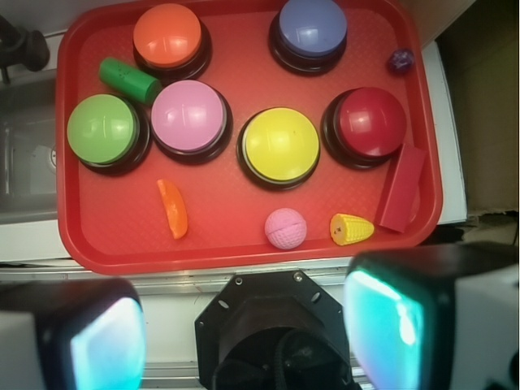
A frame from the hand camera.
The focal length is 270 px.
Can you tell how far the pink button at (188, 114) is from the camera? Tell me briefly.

260 mm.

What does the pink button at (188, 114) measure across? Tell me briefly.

Just about 72 mm.

